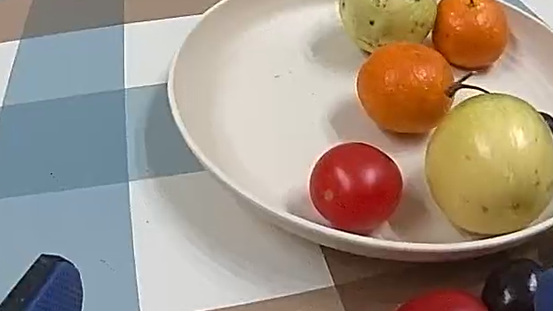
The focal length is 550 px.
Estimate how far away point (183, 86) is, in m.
0.22
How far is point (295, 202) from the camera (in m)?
0.20
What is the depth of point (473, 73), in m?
0.27
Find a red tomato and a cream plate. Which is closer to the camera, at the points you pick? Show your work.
Red tomato: pixel (355, 184), depth: about 17.6 cm
Cream plate: pixel (266, 68), depth: about 26.8 cm
Compare the depths: 17.6 < 26.8
Answer: red tomato
